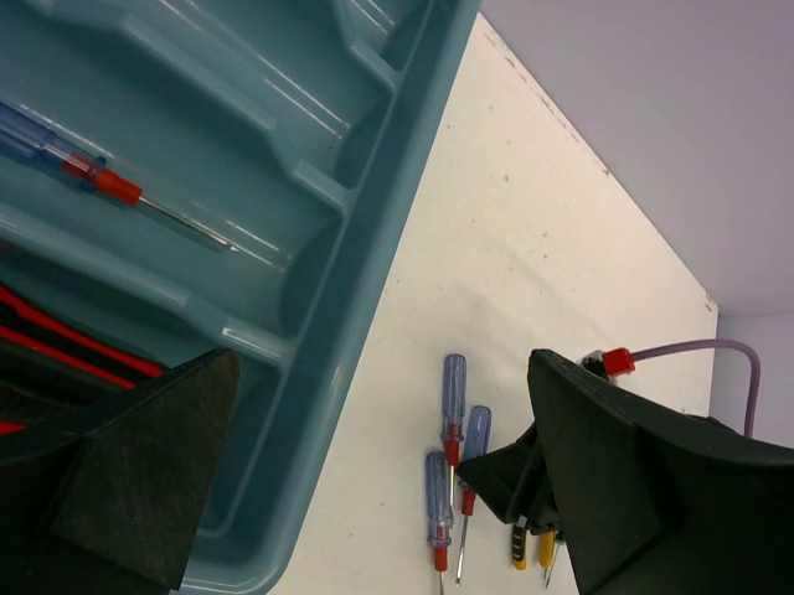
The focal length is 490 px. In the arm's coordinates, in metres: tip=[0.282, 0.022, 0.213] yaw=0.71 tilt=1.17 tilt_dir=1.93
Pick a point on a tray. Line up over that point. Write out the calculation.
Tray: at (374, 224)
Going straight down, the gripper lands at: (184, 369)
Error right in the picture ≈ 0.092 m
Error up in the picture ≈ 0.095 m
Picture right, in the arm's axes = (cos(yaw), sin(yaw)) = (cos(0.71), sin(0.71)) = (0.758, 0.652)
Picture up, in the arm's axes = (-sin(yaw), cos(yaw)) = (-0.652, 0.758)
Move = error right × picture right + error up × picture up = 0.092 × (0.758, 0.652) + 0.095 × (-0.652, 0.758) = (0.008, 0.132) m
Goal = tip + move = (0.282, 0.022) + (0.008, 0.132) = (0.290, 0.154) m
Length of the move = √(0.008² + 0.132²) = 0.132 m
Lined up to begin with (within 0.02 m)? 0.132 ≥ 0.02, so no
